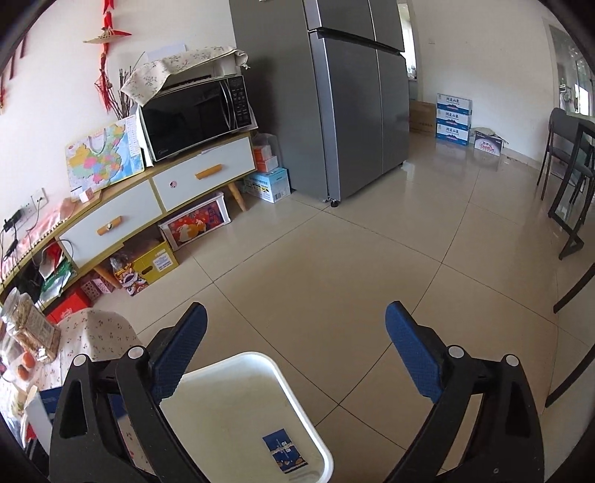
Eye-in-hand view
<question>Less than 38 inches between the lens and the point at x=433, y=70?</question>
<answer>no</answer>
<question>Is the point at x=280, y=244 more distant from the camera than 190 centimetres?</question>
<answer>no</answer>
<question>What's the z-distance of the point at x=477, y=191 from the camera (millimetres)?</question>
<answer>1060 millimetres</answer>
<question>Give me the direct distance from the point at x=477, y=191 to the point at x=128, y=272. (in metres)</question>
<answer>1.85 metres</answer>
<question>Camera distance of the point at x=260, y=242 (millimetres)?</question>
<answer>931 millimetres</answer>
